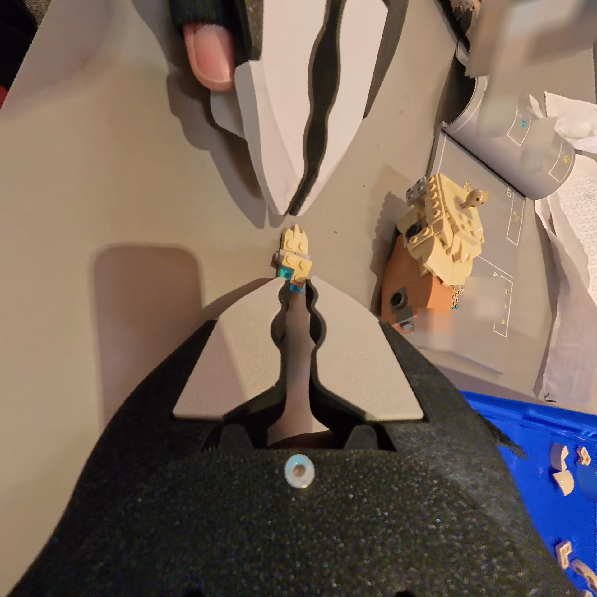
I'd like the distance from the camera to the spot at (490, 417).
a. 20.6 centimeters
b. 4.7 centimeters
c. 2.2 centimeters
d. 9.8 centimeters
=> a.
How far off is the spot at (229, 189) from whoever took this picture?
a. 55.1 centimeters
b. 15.2 centimeters
c. 23.4 centimeters
d. 35.9 centimeters
=> b.
Need to know if the spot at (153, 415) is further from the camera than the spot at (66, 236).
a. No
b. Yes
=> a.
Compared with the spot at (409, 67), is the spot at (404, 222) closer to the camera?
a. Yes
b. No
=> a.
For this image, determine the depth of the spot at (395, 20).
a. 16.2 centimeters
b. 11.3 centimeters
=> b.
dist the spot at (66, 236) to the spot at (409, 67)?
a. 41.9 centimeters
b. 29.6 centimeters
c. 20.9 centimeters
=> b.
